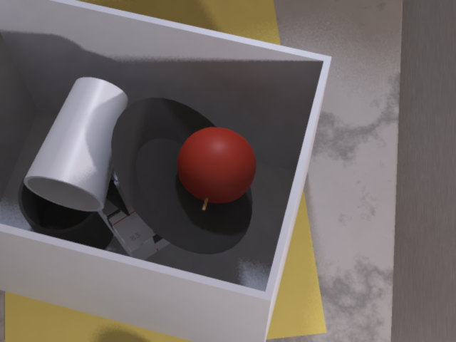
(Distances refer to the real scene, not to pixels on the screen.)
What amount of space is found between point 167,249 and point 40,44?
0.231m

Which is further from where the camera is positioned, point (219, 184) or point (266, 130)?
point (266, 130)

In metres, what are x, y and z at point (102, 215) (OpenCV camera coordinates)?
(-0.109, 0.039, 0.674)

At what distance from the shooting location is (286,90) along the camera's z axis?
65.8cm

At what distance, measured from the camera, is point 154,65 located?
0.680 m

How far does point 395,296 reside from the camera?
5.584 feet

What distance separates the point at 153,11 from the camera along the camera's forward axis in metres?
0.888

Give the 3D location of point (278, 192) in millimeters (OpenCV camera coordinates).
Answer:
(52, 22, 793)

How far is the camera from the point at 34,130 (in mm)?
824

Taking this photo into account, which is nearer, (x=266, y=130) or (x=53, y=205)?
(x=266, y=130)

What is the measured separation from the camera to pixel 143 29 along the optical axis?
631 millimetres

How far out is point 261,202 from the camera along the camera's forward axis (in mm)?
788

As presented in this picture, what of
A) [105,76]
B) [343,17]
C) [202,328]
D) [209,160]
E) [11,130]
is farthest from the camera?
[343,17]

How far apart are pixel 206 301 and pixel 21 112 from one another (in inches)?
12.93

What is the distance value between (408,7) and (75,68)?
1.459 meters

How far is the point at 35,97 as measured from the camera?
0.807 metres

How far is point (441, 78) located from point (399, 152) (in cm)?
23.6
